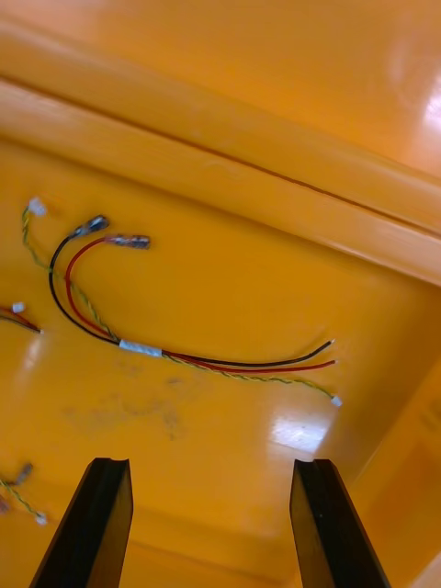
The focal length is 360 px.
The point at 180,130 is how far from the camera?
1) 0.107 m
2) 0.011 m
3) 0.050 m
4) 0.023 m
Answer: 1
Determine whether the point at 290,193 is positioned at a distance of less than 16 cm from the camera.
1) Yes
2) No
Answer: 1
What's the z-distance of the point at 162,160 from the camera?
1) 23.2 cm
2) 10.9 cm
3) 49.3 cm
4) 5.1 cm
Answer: 2
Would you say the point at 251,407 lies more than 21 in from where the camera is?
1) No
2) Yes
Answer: 1
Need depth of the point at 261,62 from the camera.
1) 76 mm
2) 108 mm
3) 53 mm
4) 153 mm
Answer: 4
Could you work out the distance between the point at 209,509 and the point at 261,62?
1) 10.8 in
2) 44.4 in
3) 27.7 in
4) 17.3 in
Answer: 1
